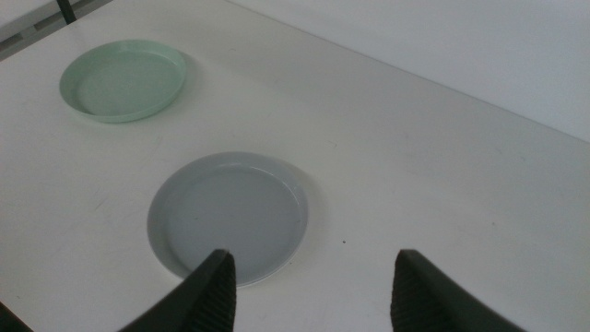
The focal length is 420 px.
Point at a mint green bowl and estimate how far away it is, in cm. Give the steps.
Pixel: (122, 82)
Edges: (60, 81), (183, 81)
Span in pixels = 183 − 60 = 123 px
True span ≈ 18.4 cm
Distance = focal length × true span ÷ span in pixels = 420 × 18.4 ÷ 123 = 62.8 cm
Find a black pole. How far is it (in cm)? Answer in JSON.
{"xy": [68, 13], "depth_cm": 75.3}
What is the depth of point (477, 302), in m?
0.09
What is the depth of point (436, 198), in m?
0.53
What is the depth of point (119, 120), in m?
0.60
